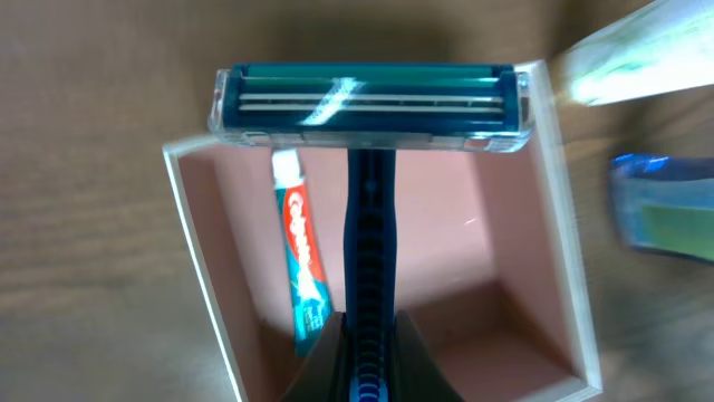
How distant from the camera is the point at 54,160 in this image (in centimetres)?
23.7

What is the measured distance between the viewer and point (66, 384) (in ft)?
0.808

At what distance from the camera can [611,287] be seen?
12.28 inches

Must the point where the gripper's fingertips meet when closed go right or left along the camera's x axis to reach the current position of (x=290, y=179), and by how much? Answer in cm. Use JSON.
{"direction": "left", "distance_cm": 4.5}

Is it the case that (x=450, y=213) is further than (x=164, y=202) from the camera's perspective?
Yes

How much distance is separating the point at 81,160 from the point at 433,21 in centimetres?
26.6

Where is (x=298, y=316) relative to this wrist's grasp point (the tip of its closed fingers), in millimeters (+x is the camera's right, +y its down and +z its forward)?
(-43, 48, 162)

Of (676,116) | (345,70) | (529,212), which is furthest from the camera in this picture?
(676,116)

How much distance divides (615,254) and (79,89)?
429 millimetres

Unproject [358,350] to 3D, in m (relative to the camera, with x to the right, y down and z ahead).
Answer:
(0.000, 0.031, 0.077)

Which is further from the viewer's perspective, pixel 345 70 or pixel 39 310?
pixel 39 310

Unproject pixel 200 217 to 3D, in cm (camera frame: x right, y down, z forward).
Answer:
(-8.2, 0.8, 18.6)

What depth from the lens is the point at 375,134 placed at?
6.6cm

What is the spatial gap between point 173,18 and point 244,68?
0.740 ft

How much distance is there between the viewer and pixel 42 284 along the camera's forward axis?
240 mm

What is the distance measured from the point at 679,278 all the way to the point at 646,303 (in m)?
0.040

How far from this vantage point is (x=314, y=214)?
26.3 cm

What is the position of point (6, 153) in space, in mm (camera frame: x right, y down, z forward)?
(-228, -31, 232)

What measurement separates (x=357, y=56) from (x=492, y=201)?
0.145 m

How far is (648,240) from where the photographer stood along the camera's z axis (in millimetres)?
284

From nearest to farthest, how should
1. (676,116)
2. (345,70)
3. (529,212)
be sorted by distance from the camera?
(345,70), (529,212), (676,116)

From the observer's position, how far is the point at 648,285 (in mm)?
318

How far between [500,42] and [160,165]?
0.882 ft

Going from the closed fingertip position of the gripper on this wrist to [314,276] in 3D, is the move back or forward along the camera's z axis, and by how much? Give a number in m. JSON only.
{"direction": "forward", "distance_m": 0.157}

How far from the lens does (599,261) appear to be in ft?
1.011

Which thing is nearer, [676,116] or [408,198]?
[408,198]

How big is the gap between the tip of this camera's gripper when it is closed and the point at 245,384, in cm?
12.2
